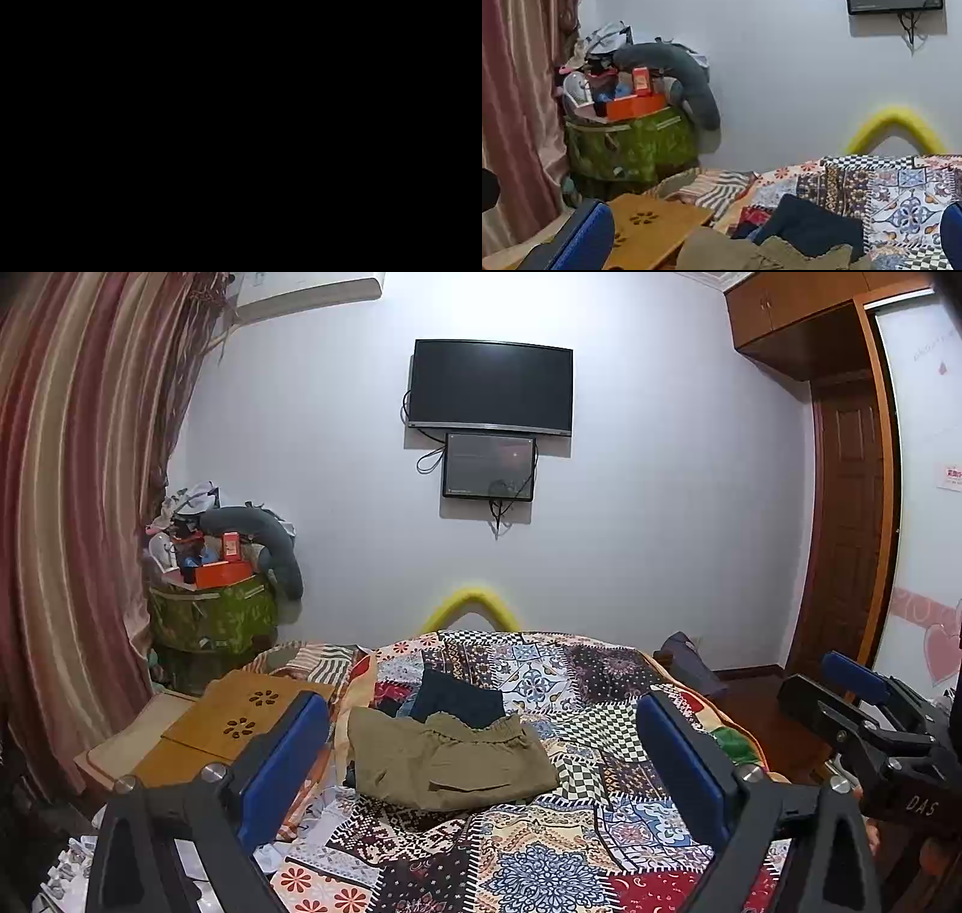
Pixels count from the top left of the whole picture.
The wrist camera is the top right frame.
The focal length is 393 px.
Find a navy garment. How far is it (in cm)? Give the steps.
Location: (812, 225)
Edges: (769, 218), (865, 241)
Span in the image = sqrt((865 - 769)^2 + (241 - 218)^2) = 99 px
Actual span ≈ 18.9 cm
Depth = focal length * actual span / span in the image = 393 * 18.9 / 99 = 75.0 cm
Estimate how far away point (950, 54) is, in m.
1.502
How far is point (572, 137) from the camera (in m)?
1.820
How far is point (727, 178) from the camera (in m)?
1.274
